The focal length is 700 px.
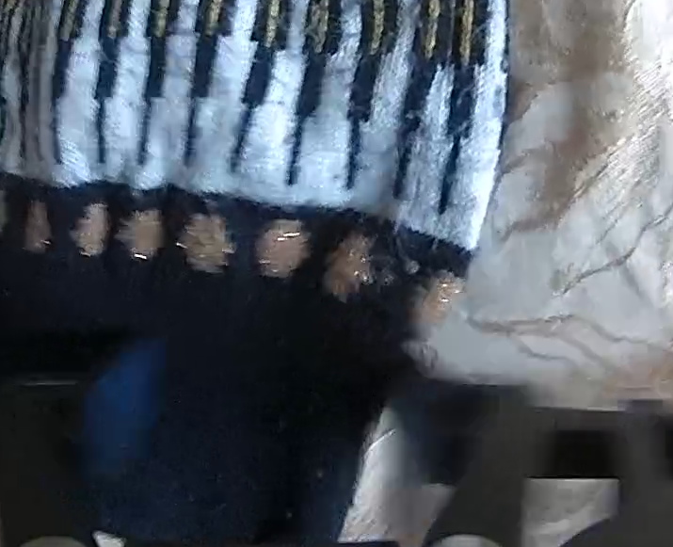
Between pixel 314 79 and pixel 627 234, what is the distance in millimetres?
65

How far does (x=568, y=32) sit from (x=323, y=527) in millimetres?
112

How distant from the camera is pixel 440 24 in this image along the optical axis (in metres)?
0.124

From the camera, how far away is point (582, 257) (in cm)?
11.8

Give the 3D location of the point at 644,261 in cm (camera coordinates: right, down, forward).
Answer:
(5.4, -0.1, 11.4)

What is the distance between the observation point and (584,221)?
117 millimetres

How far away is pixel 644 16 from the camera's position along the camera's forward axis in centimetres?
11.8

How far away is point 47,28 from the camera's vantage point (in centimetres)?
14.7

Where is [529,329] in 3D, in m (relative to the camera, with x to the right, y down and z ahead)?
(0.034, 0.010, 0.122)

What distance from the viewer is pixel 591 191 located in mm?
117

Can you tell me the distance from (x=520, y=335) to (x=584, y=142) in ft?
0.118

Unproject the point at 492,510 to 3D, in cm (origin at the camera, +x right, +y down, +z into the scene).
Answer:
(1.6, 2.4, 6.8)

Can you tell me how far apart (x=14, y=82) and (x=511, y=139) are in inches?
4.74

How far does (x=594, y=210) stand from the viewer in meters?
0.117

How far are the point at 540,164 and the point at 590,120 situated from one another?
0.012m

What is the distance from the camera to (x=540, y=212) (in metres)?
0.121

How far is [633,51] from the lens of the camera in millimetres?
117
